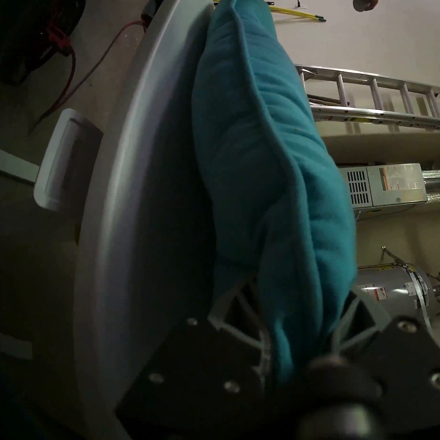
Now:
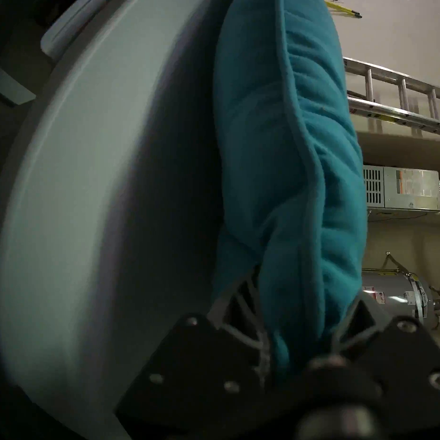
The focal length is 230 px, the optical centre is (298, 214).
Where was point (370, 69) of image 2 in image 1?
[340, 74]
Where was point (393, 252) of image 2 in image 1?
[388, 246]
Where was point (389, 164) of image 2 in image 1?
[371, 162]
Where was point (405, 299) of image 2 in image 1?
[406, 290]
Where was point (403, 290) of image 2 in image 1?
[403, 282]
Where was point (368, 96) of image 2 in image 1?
[342, 101]
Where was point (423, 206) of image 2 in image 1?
[410, 199]
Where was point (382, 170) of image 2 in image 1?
[365, 170]
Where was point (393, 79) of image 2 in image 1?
[364, 80]
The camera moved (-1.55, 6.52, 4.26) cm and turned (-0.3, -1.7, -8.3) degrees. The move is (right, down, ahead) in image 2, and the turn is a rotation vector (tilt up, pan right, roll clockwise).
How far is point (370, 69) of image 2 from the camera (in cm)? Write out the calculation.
Same point in image 1: (340, 74)
Lens distortion: too large to triangulate
Estimated depth ≈ 162.1 cm
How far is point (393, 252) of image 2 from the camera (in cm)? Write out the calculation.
Same point in image 1: (388, 246)
Lens distortion: small
Corrected for the turn = (388, 246) rotated by (0.3, 1.7, 8.3) degrees = (390, 258)
Parallax in y = 258 - 252 = 6 px, too small to triangulate
Estimated depth ≈ 236.8 cm
